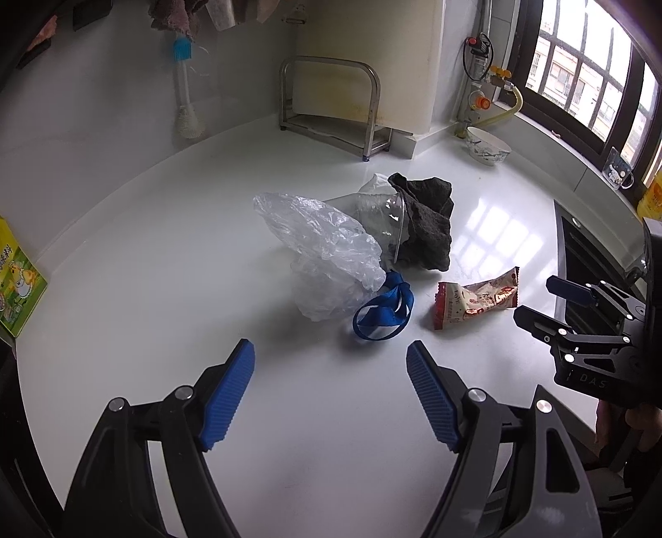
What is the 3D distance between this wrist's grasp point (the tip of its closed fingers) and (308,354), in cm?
7.7

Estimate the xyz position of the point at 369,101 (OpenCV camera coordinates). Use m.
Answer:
(0.058, -0.267, 0.314)

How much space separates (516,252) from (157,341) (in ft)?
1.498

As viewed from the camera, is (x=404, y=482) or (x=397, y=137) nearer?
(x=404, y=482)

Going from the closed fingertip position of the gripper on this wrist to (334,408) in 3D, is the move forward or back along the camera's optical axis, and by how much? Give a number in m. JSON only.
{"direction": "forward", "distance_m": 0.044}

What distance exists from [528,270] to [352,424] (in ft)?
1.016

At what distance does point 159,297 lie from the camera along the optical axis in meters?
0.216

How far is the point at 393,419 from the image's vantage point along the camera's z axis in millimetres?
170

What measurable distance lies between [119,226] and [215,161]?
0.649 ft

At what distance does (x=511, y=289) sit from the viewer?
218 millimetres

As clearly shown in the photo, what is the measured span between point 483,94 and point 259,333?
691 mm

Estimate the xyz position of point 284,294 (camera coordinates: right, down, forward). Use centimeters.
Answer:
(-4.4, 1.5, 23.2)

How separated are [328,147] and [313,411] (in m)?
0.416

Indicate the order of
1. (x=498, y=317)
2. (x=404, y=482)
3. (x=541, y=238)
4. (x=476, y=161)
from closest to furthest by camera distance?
1. (x=404, y=482)
2. (x=498, y=317)
3. (x=541, y=238)
4. (x=476, y=161)

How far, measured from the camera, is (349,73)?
0.299 metres

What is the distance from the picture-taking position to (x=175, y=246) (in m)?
0.257

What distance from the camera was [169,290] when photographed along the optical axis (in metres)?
0.222

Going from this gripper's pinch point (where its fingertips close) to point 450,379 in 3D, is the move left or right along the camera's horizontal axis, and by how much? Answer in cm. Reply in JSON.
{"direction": "right", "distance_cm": 4.5}

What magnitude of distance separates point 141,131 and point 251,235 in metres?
0.266

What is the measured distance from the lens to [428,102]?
0.276 m

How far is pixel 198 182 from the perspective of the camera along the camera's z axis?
33.6 centimetres

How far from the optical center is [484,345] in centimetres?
21.1

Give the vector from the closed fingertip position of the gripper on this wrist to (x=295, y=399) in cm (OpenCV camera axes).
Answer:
(-2.7, 5.8, 4.6)

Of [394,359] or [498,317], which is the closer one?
[394,359]

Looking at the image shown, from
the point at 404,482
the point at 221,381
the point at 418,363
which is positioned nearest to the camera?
the point at 221,381

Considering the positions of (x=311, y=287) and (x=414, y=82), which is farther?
(x=414, y=82)

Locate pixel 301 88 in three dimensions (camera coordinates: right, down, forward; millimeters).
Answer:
(-56, -354, 377)
